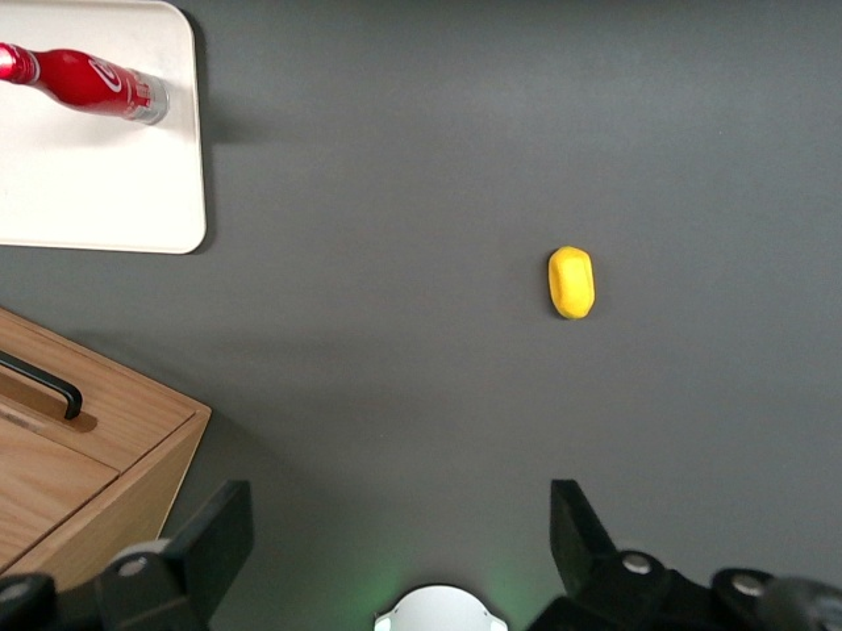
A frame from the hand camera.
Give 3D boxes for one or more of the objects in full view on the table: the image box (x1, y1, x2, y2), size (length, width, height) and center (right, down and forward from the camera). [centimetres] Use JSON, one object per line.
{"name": "yellow object", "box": [549, 246, 595, 319], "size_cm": [7.7, 4.4, 4.9], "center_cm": [16.7, -3.8, 56.6]}

